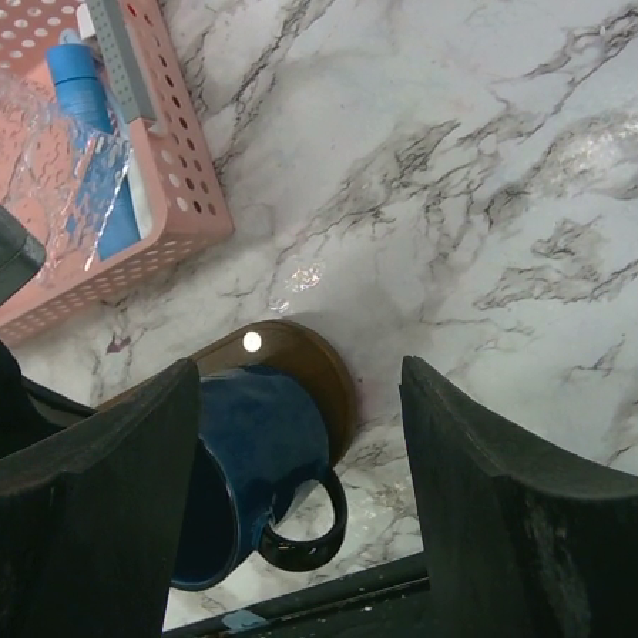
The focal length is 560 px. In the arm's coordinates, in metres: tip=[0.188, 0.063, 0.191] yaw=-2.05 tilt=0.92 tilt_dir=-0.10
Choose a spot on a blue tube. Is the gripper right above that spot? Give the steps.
Blue tube: at (79, 86)
Going straight down, the gripper lands at: (457, 322)
Offset right in the image ≈ -0.231 m
Offset up in the image ≈ 0.155 m
Image right, in the arm's axes = (cos(yaw), sin(yaw)) = (cos(-2.05), sin(-2.05)) = (-0.461, -0.887)
Image up, in the arm's axes = (-sin(yaw), cos(yaw)) = (0.887, -0.461)
Move = offset right * image right + offset up * image up = -0.231 * (-0.461, -0.887) + 0.155 * (0.887, -0.461) = (0.244, 0.133) m
Target = tip + move = (0.188, 0.063) + (0.244, 0.133) = (0.432, 0.196) m
Length of the move = sqrt(0.244^2 + 0.133^2) = 0.278 m
Lined up (within 0.02 m)? 0.278 >= 0.02, so no
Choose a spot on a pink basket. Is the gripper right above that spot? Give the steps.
Pink basket: at (9, 10)
Going straight down, the gripper lands at: (457, 322)
Offset right in the image ≈ -0.282 m
Offset up in the image ≈ 0.212 m
Image right, in the arm's axes = (cos(yaw), sin(yaw)) = (cos(-2.05), sin(-2.05)) = (-0.461, -0.887)
Image up, in the arm's axes = (-sin(yaw), cos(yaw)) = (0.887, -0.461)
Move = offset right * image right + offset up * image up = -0.282 * (-0.461, -0.887) + 0.212 * (0.887, -0.461) = (0.318, 0.152) m
Target = tip + move = (0.188, 0.063) + (0.318, 0.152) = (0.506, 0.215) m
Length of the move = sqrt(0.318^2 + 0.152^2) = 0.352 m
Lined up (within 0.02 m)? 0.352 >= 0.02, so no
